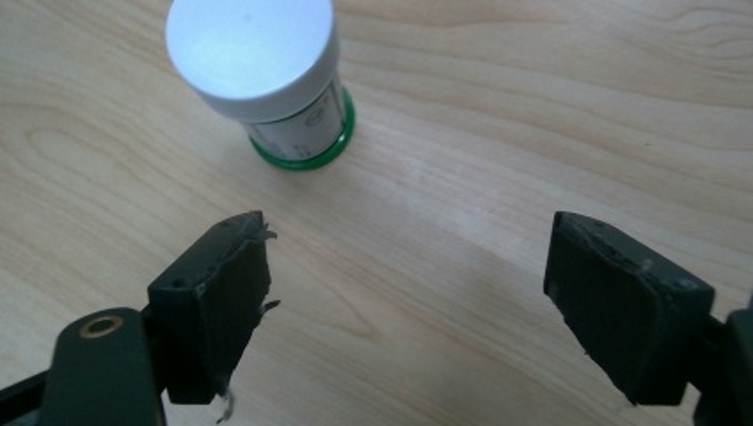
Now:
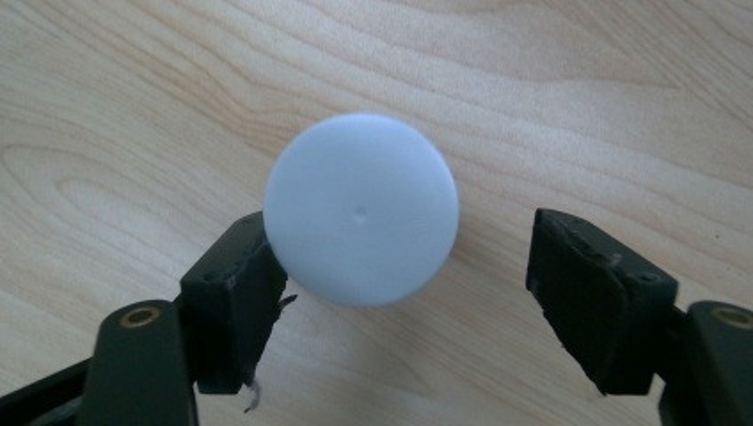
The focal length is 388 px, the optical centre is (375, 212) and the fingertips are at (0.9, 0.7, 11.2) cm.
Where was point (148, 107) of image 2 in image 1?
[119, 68]
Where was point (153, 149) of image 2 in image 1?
[117, 100]
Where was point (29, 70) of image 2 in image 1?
[30, 48]
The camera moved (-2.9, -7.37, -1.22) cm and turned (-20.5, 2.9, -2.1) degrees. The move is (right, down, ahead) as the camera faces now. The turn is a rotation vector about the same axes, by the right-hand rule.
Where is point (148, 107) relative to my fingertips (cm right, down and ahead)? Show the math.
Match in image 1: (119, 68)
Lens distortion: small
With the camera's turn undone = (119, 68) rotated by (20.5, -2.9, 2.1) degrees = (29, -149)
Shift in y = -149 - 107 = -256 px
Pixels from centre = -149 - 212 = -361 px
Depth = (focal length * move down - pixels from centre * move ahead) / shift = (388 * (-7.37) - (-361) * (-1.22)) / (-256) = (-2859.56 - 440.42) / (-256) = -3299.98 / (-256) = 12.9 cm
Right of the camera = (x - centre x) * depth / focal length = (148 - 375) * 12.9 / 388 = -7.5 cm
Down from the camera = (y - centre y) * depth / focal length = (107 - 212) * 12.9 / 388 = -3.5 cm
Offset = (right, down, depth) - fingertips = (-7.5, -3.5, 12.9) - (0.9, 0.7, 11.2) = (-8.4, -4.2, 1.7) cm
Between the fingers? no
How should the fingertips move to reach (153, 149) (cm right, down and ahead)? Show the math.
Match in image 1: (117, 100)
Lens distortion: small
With the camera's turn undone = (117, 100) rotated by (20.5, -2.9, 2.1) degrees = (37, -99)
Shift in y = -99 - 149 = -248 px
Pixels from centre = -99 - 212 = -311 px
Depth = (focal length * move down - pixels from centre * move ahead) / shift = (388 * (-7.37) - (-311) * (-1.22)) / (-248) = (-2859.56 - 379.42) / (-248) = -3238.98 / (-248) = 13.1 cm
Right of the camera = (x - centre x) * depth / focal length = (153 - 375) * 13.1 / 388 = -7.5 cm
Down from the camera = (y - centre y) * depth / focal length = (149 - 212) * 13.1 / 388 = -2.1 cm
Offset = (right, down, depth) - fingertips = (-7.5, -2.1, 13.1) - (0.9, 0.7, 11.2) = (-8.4, -2.8, 1.9) cm
Between the fingers? no
